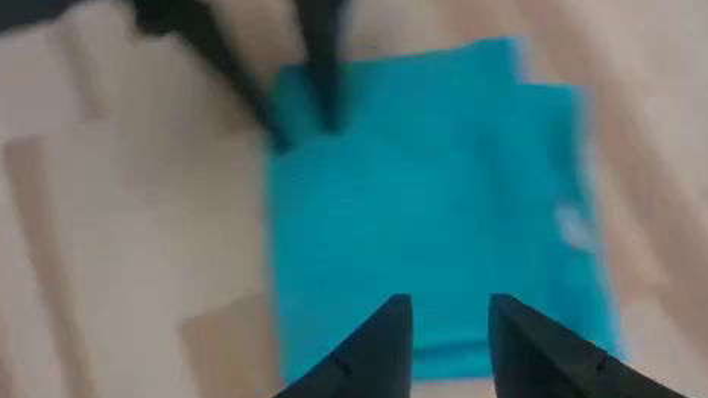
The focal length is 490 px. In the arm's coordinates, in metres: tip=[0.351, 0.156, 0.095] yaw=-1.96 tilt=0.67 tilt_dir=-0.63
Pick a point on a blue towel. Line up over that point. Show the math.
Blue towel: pixel (420, 202)
Going straight down, the gripper lands at: (377, 342)
Offset right in the image ~ 0.019 m
Offset up in the image ~ 0.065 m
Image right, in the arm's axes = (cos(yaw), sin(yaw)) = (cos(-1.96), sin(-1.96)) = (-0.379, -0.925)
Image up, in the arm's axes = (-sin(yaw), cos(yaw)) = (0.925, -0.379)
Move = offset right * image right + offset up * image up = 0.019 * (-0.379, -0.925) + 0.065 * (0.925, -0.379) = (0.053, -0.042) m
Goal = tip + move = (0.351, 0.156) + (0.053, -0.042) = (0.404, 0.114) m
Length of the move = sqrt(0.053**2 + (-0.042)**2) = 0.068 m
Lined up before moving (within 0.02 m)? 0.068 >= 0.02, so no
